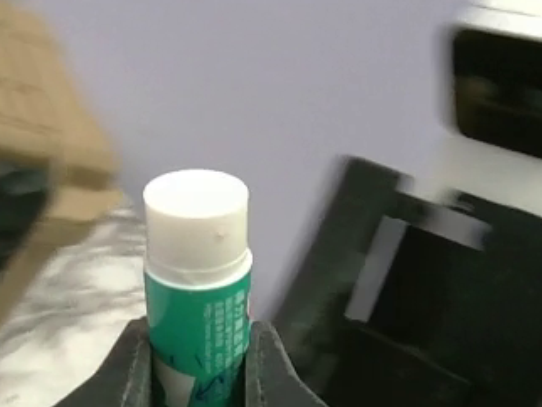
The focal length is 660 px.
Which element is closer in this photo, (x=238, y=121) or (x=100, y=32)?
(x=238, y=121)

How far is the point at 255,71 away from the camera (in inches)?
32.85

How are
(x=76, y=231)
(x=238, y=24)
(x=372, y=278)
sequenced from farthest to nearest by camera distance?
1. (x=238, y=24)
2. (x=76, y=231)
3. (x=372, y=278)

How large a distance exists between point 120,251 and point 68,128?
1.149 ft

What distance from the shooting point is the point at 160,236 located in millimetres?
107

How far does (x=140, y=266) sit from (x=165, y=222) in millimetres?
711

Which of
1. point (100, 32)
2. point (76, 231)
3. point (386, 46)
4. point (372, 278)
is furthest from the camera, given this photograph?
point (100, 32)

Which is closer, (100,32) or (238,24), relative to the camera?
(238,24)

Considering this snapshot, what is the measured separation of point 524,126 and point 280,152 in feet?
2.104

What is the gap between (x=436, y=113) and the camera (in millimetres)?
762

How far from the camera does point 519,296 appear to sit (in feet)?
0.616

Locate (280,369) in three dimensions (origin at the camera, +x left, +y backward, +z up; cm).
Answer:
(-0.2, -11.0, -2.8)

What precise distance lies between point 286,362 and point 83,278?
63.3 cm

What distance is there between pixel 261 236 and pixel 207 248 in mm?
764

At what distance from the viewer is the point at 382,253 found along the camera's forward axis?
0.697ft

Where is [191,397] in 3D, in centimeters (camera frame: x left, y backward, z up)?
(1.5, -11.8, -3.6)

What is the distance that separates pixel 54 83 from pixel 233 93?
1.192 ft

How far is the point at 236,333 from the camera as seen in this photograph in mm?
117

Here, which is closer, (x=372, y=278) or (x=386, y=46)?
(x=372, y=278)

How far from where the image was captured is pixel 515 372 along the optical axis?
0.185m

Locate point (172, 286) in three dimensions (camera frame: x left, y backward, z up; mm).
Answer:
(16, -109, -14)

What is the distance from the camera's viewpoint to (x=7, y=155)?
417 mm

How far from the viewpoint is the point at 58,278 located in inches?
26.87
